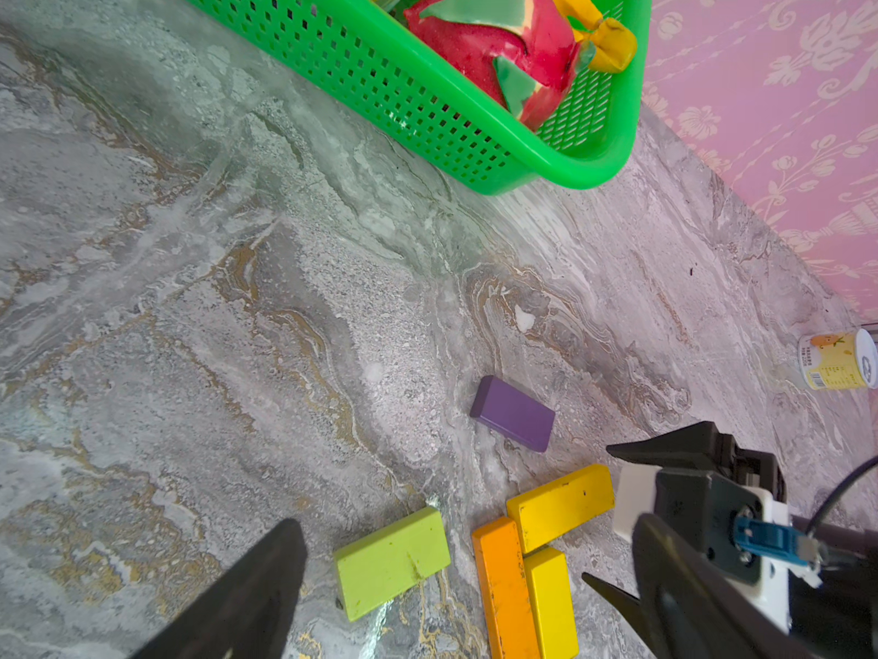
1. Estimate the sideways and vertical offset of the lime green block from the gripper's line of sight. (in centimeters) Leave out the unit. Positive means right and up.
(-4.1, -11.0)
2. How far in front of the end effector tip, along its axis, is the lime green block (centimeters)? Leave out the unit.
6.2
